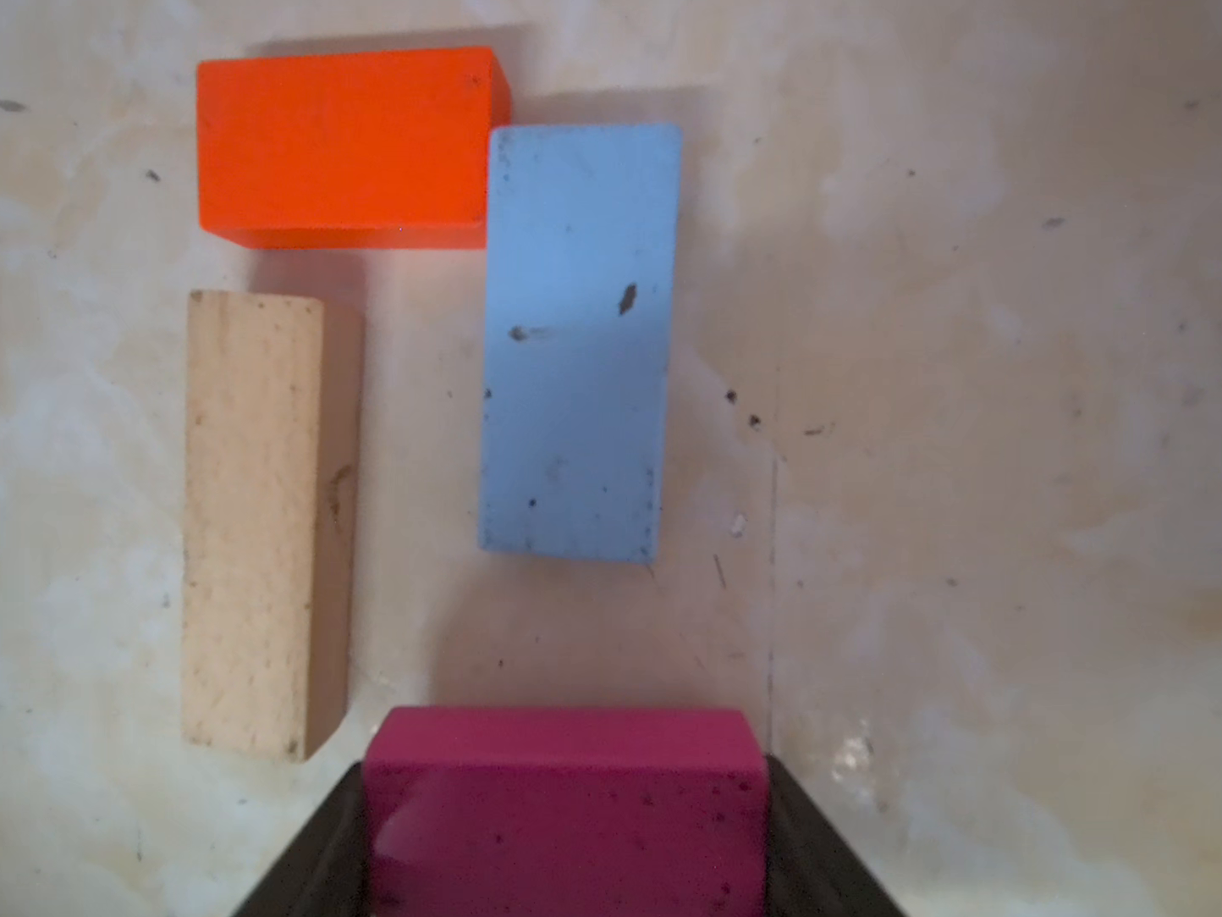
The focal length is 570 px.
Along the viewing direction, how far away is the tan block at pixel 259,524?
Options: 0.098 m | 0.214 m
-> 0.098 m
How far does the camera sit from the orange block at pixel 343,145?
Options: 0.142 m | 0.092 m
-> 0.092 m
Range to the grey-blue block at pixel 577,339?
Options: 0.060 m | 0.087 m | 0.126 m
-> 0.087 m
